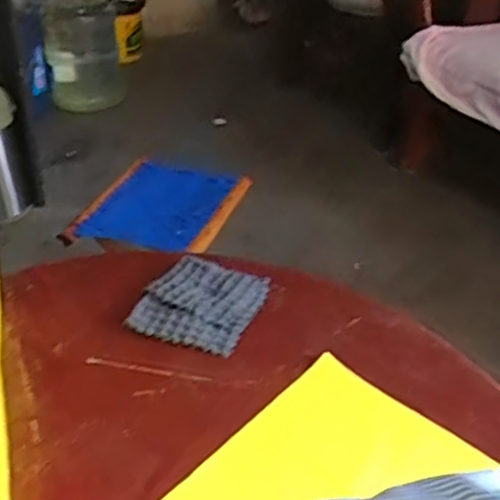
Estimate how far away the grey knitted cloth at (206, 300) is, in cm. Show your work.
Edge pixels: (144, 288), (252, 320)
Physical span ≈ 12.1 cm
Span in the image = √((252 − 144)² + (320 − 288)²) = 113 px
Focal length ≈ 650 px
Depth = focal length × physical span ÷ span in the image = 650 × 12.1 ÷ 113 = 69.6 cm
